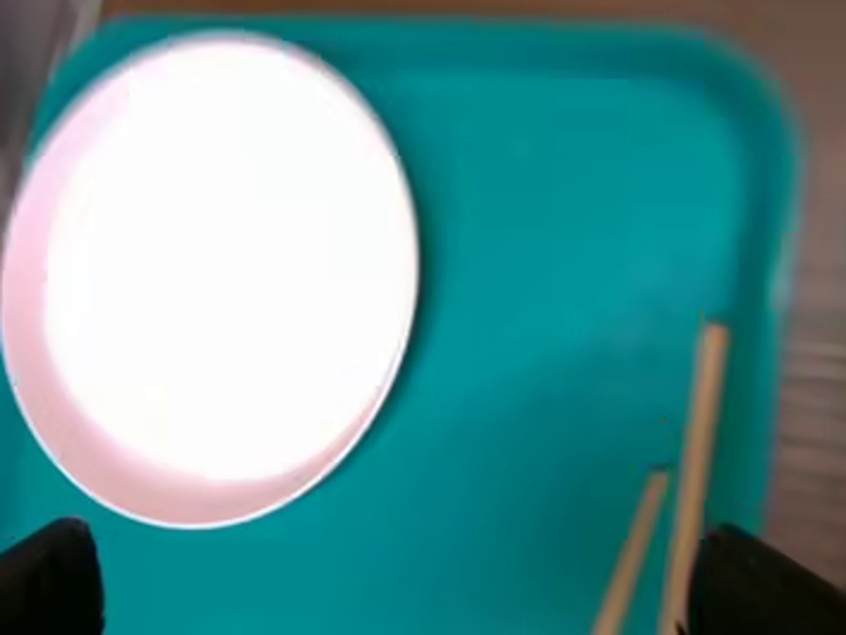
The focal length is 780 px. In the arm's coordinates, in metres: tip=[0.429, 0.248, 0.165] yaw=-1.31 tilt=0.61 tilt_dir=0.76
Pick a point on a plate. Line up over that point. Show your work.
Plate: at (212, 269)
Spot straight below the gripper: (558, 434)
Error right in the image ~ -0.131 m
Error up in the image ~ 0.058 m
Image right, in the arm's axes = (cos(yaw), sin(yaw)) = (cos(-1.31), sin(-1.31)) = (0.258, -0.966)
Image up, in the arm's axes = (-sin(yaw), cos(yaw)) = (0.966, 0.258)
Move = error right * image right + error up * image up = -0.131 * (0.258, -0.966) + 0.058 * (0.966, 0.258) = (0.022, 0.142) m
New position = tip + move = (0.429, 0.248) + (0.022, 0.142) = (0.451, 0.390) m
Distance to move = sqrt(0.022**2 + 0.142**2) = 0.144 m
Already lined up (within 0.02 m)? 0.144 >= 0.02, so no
